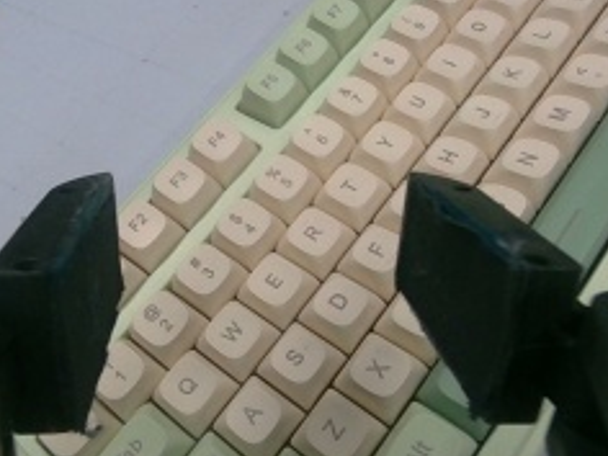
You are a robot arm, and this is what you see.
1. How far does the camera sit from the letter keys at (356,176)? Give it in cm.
Approx. 17.4cm
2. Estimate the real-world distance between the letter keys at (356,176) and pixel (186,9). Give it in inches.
Approx. 6.8in
